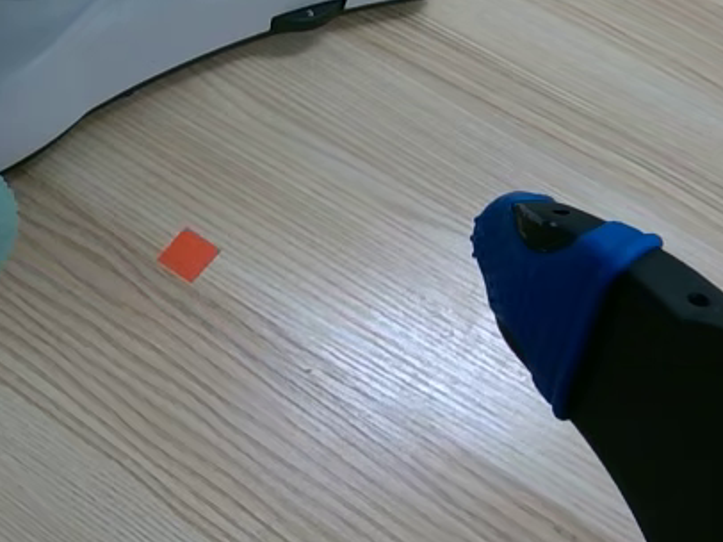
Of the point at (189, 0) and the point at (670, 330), the point at (670, 330) is higher.
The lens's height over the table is 28.1 centimetres.
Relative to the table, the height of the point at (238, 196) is 0.0 centimetres.
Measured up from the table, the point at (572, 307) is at 19.6 centimetres.
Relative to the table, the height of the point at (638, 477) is 19.5 centimetres.
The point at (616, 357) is 19.9 centimetres above the table.
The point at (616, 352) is 19.9 centimetres above the table.
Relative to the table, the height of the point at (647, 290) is 20.9 centimetres.
